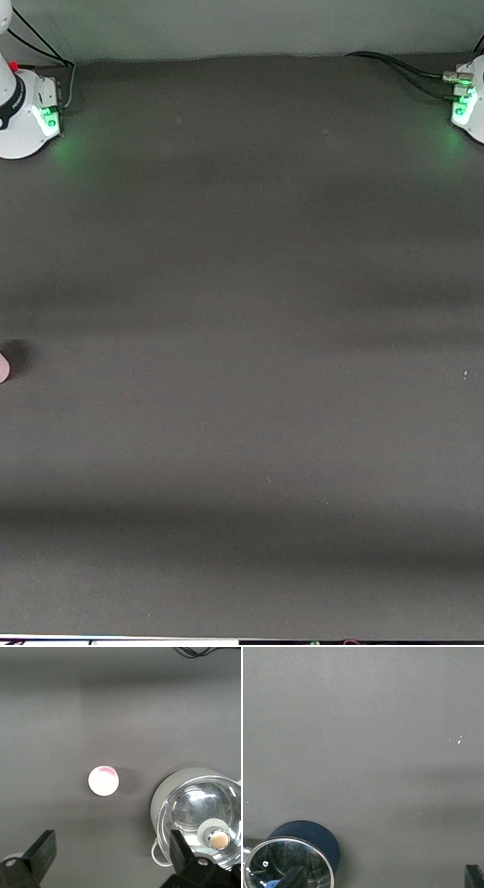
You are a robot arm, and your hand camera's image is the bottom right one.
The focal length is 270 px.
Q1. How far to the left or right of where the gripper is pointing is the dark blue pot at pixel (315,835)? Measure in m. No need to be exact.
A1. 0.17 m left.

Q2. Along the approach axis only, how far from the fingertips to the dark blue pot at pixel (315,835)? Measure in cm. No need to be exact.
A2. 37 cm.

